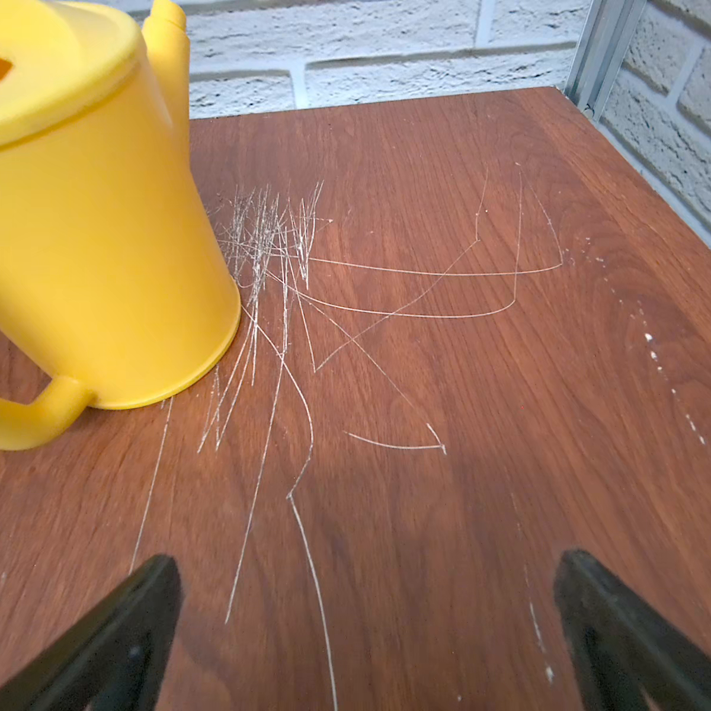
fingertips to the yellow watering can at column 6, row 122 along approach axis = 5.2 cm
lateral correction for the yellow watering can at column 6, row 122 = left by 9.4 cm
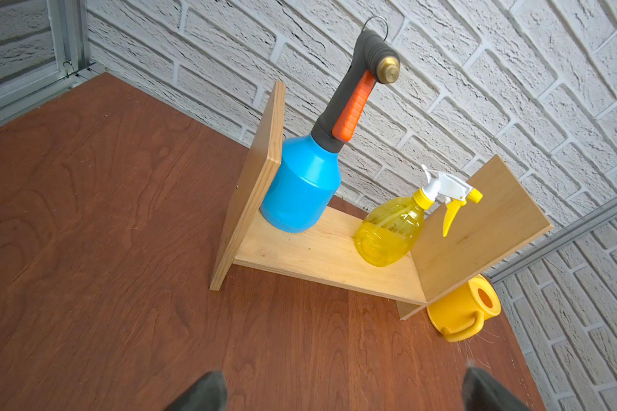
fingertips to the yellow bottle at column 388, row 232 along approach axis = 29.6 cm
lateral correction for the yellow bottle at column 388, row 232 = right by 6.6 cm
